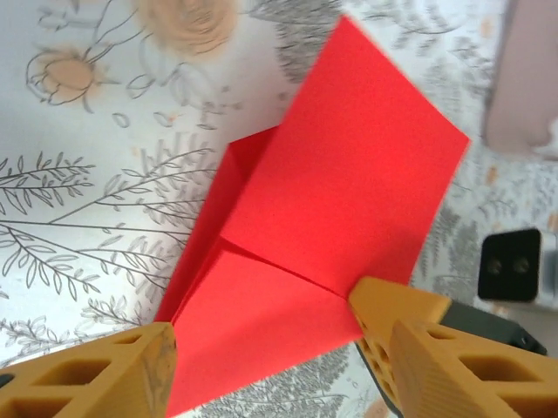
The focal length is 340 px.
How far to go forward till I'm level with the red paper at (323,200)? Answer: It's 0.065 m.
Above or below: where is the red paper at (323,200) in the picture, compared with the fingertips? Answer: The red paper at (323,200) appears above the fingertips in the picture.
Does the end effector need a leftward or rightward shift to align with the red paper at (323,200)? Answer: From what I can see, right.
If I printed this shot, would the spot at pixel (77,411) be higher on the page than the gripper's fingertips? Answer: No.
